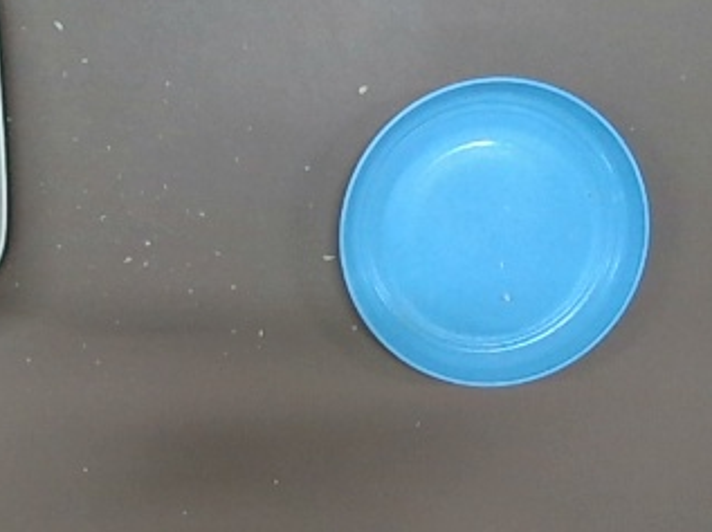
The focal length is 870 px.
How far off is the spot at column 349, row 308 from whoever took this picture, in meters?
About 0.586 metres.

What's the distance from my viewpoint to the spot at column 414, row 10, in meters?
About 0.557 metres.

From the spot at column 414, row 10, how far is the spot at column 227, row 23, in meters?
About 0.118 metres.

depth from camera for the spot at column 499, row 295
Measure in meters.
About 0.584 metres.

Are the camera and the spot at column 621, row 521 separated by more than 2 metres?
Nope.

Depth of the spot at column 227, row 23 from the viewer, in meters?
About 0.550 metres.

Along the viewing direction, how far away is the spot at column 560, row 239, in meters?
About 0.580 metres.

